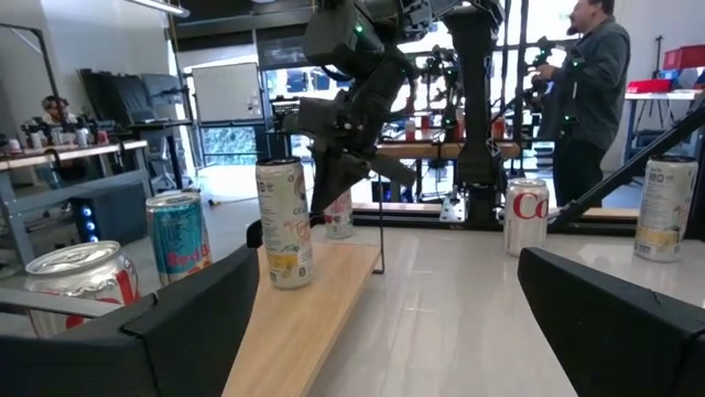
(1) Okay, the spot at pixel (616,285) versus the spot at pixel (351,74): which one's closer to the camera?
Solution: The spot at pixel (616,285)
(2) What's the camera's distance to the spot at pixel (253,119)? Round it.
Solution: About 4.12 m
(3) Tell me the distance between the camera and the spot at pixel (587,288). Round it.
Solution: About 0.08 m
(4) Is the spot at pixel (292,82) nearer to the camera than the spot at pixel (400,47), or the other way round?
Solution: The spot at pixel (400,47)
